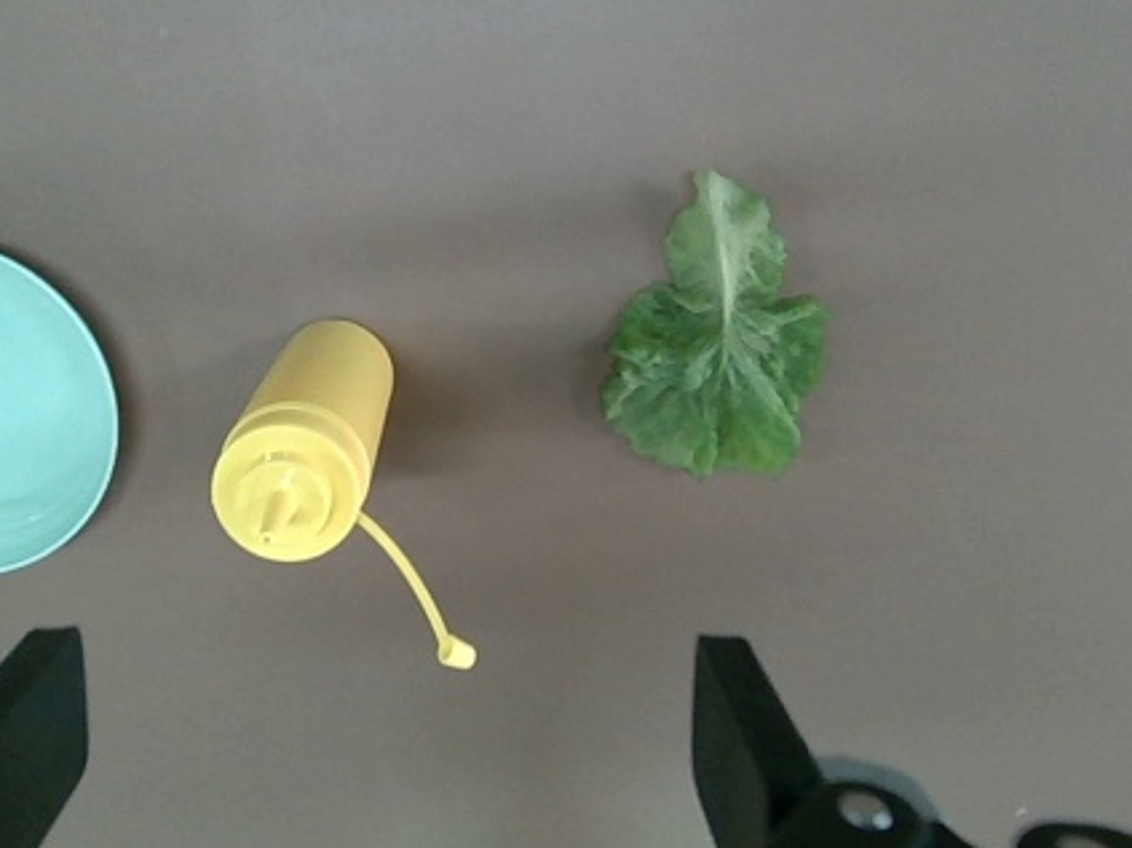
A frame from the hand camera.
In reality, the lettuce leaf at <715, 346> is 0.11 m wide.
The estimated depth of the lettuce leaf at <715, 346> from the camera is 0.55 m.
